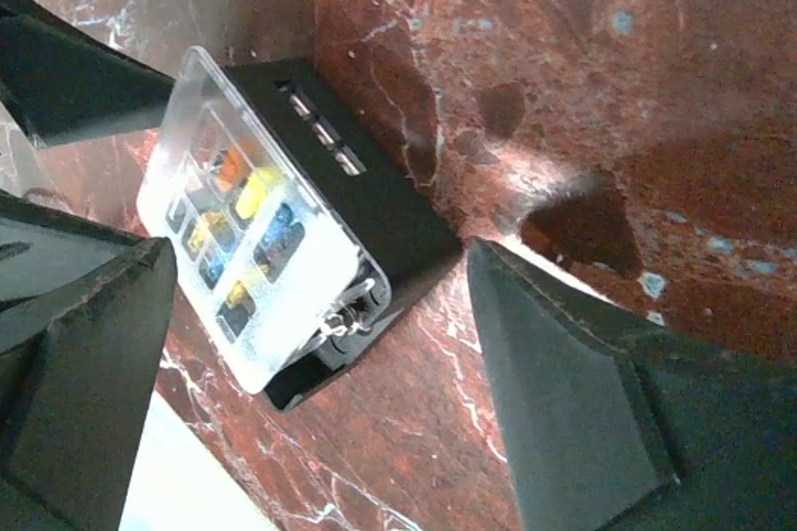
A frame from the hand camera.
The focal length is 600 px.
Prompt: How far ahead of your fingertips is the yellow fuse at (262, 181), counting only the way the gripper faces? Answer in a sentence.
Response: Only counting the approach direction, the yellow fuse at (262, 181) is forward of the fingertip plane by 2.8cm.

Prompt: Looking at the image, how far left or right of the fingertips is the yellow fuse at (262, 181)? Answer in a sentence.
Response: The left-right offset of the yellow fuse at (262, 181) with respect to the end effector is 1.2cm to the left.

